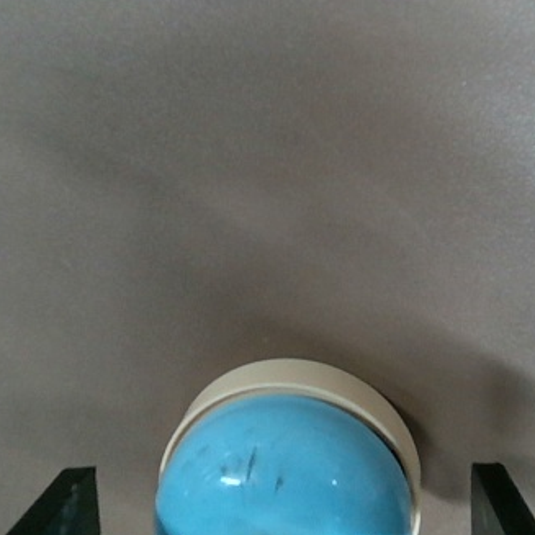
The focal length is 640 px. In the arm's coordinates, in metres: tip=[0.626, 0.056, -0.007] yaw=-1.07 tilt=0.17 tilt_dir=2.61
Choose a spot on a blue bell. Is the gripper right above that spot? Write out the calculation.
Blue bell: pixel (288, 506)
Where the gripper would land: (284, 476)
Error right in the image: about 0.009 m
Error up in the image: about 0.016 m (measured parallel to the ground, though from here the point appears below the landing spot)
Image right, in the arm's axes = (cos(yaw), sin(yaw)) = (cos(-1.07), sin(-1.07)) = (0.480, -0.877)
Image up, in the arm's axes = (-sin(yaw), cos(yaw)) = (0.877, 0.480)
Move = error right * image right + error up * image up = 0.009 * (0.480, -0.877) + 0.016 * (0.877, 0.480) = (0.018, 0.000) m
New position = tip + move = (0.626, 0.056) + (0.018, 0.000) = (0.644, 0.056) m
Length of the move = sqrt(0.018^2 + 0.000^2) = 0.018 m
Lined up (within 0.02 m)? 0.018 < 0.02, so yes
